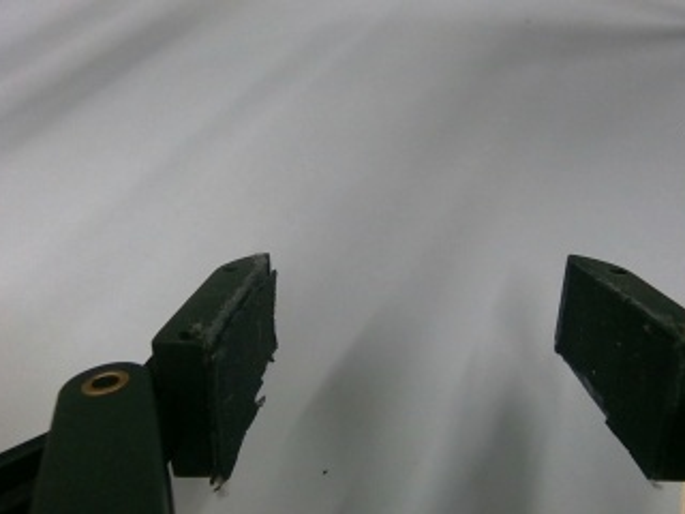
In camera coordinates, the surface at (7, 288) has a depth of 157 millimeters.
Depth comparison of the surface at (641, 159) and the surface at (146, 103): the farther is the surface at (146, 103).
The surface at (236, 76) lies at roughly 220 millimeters from the camera.
The distance from the camera to the surface at (242, 61) is 228 millimeters.
With the surface at (538, 159) set to zero depth, the surface at (427, 67) sits at 41 millimeters.
The distance separating the surface at (641, 159) and the surface at (538, 159) is roughly 38 millimeters.
